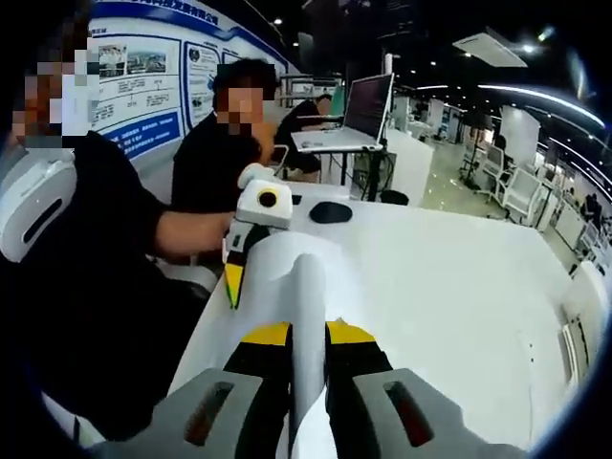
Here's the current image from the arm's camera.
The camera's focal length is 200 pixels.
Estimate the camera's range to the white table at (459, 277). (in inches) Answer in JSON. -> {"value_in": 12.4}
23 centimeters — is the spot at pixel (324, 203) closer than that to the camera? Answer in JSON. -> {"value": false}
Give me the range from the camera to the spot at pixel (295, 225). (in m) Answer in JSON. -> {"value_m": 0.456}
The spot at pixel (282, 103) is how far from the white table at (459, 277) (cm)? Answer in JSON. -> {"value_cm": 497.4}
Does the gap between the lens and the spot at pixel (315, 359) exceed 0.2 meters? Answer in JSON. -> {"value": false}
